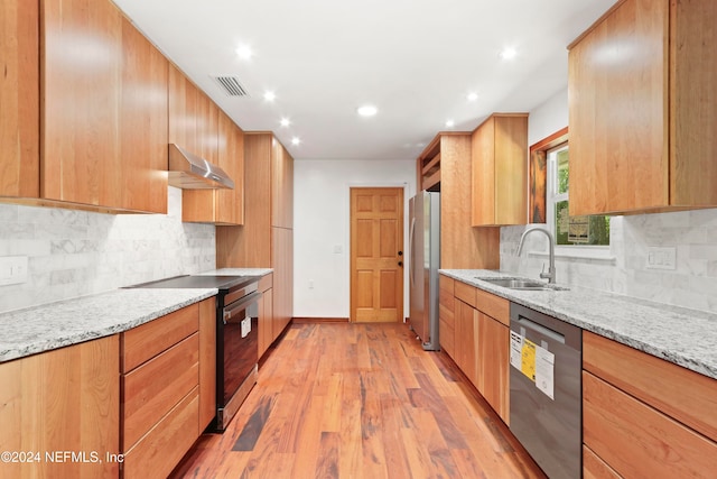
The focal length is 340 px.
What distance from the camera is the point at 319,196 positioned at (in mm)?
5074

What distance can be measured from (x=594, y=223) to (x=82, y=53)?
3.01 meters

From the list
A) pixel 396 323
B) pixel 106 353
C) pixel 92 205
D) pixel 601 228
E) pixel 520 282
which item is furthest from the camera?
pixel 396 323

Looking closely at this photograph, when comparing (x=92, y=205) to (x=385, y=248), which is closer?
(x=92, y=205)

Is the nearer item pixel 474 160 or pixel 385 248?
pixel 474 160

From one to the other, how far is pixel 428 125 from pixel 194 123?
219 centimetres

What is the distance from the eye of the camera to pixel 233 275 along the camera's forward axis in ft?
10.1

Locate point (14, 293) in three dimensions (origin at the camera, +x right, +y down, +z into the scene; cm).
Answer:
(-153, 24, 153)

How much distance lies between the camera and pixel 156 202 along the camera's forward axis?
2059 mm

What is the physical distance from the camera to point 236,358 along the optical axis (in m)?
2.47

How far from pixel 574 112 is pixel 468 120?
151 cm

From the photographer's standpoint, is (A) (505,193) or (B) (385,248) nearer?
(A) (505,193)

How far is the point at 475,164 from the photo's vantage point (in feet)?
11.9

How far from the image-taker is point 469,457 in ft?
6.47

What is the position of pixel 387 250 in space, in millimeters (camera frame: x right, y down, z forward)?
(427, 167, 5133)

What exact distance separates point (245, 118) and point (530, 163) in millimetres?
2759

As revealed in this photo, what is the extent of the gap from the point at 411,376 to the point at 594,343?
6.55ft

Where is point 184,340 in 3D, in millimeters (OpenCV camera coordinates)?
(-928, 537, 1831)

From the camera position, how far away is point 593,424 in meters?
1.35

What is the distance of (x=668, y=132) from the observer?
1395mm

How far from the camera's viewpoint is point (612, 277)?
2.10 metres

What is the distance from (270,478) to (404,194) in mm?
4015

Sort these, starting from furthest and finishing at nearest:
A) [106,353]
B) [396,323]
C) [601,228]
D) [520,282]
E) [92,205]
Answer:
[396,323] > [520,282] > [601,228] > [92,205] > [106,353]
